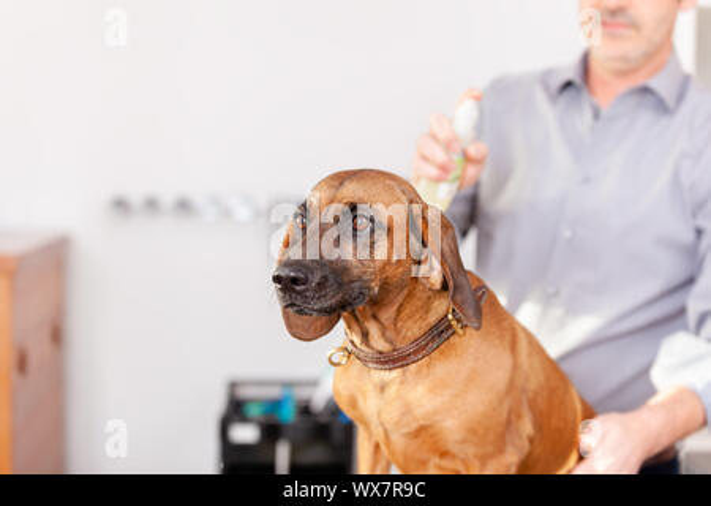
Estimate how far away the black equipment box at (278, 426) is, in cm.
170.3
